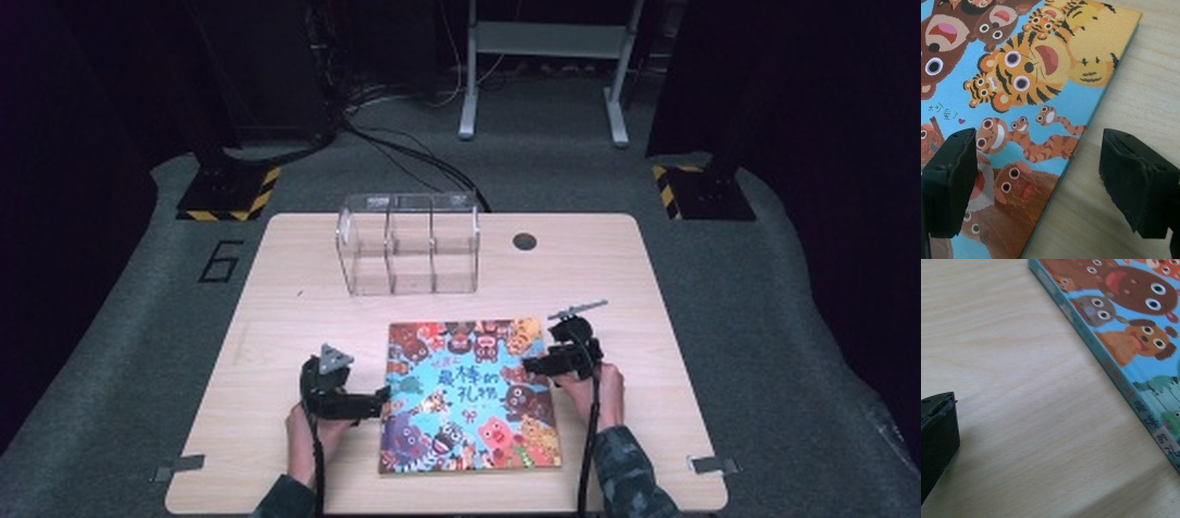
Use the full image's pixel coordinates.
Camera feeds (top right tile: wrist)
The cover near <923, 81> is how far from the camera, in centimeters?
Somewhere near 14.3 centimeters.

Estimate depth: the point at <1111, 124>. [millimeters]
Its depth is about 121 millimeters.

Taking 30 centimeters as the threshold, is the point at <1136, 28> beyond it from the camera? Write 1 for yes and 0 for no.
0

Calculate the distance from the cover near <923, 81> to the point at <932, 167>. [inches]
About 3.9 inches.

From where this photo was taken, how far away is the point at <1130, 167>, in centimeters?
7.7 centimeters or so.

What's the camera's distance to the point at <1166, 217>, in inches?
Around 2.8 inches.

